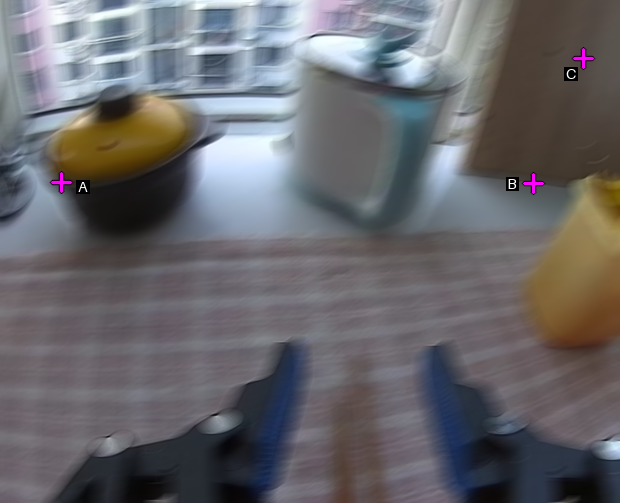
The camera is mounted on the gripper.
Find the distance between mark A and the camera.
27.2 cm
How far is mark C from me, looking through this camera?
37.5 cm
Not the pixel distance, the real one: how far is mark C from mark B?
22.2 cm
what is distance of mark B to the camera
50.7 cm
